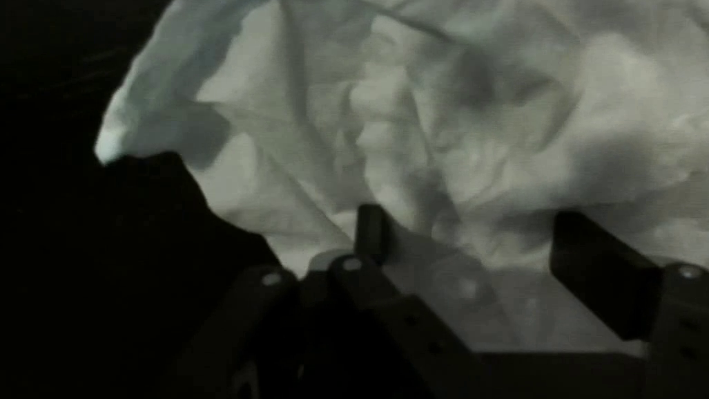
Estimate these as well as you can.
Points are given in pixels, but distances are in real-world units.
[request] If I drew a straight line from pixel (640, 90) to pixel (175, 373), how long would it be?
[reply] Roughly 13.5 centimeters.
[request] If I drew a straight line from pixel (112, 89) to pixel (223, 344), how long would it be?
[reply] Roughly 10.5 centimeters.
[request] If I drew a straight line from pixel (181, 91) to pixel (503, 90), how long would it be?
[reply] Roughly 9.4 centimeters.
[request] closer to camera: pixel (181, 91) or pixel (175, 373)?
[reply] Pretty sure it's pixel (175, 373).
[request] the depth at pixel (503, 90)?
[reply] Depth: 14.4 centimeters.
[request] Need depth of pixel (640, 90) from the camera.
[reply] Looks like 13.8 centimeters.
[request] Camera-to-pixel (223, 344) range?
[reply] 9.6 centimeters, roughly.
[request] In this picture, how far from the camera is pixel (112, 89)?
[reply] Roughly 16.2 centimeters from the viewpoint.
